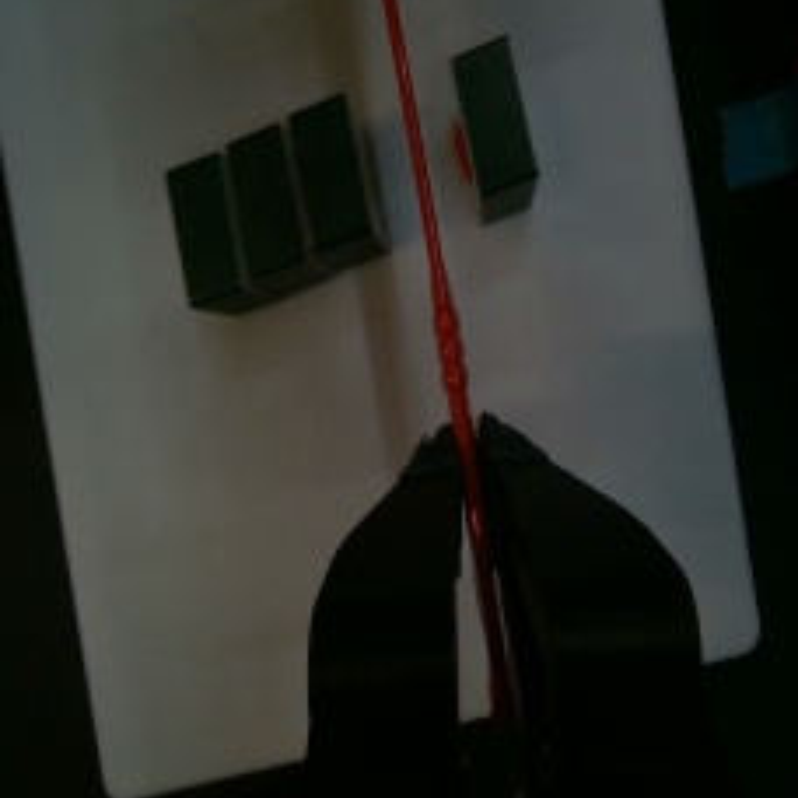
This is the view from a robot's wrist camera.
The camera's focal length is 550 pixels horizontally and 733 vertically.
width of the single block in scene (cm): 1.8
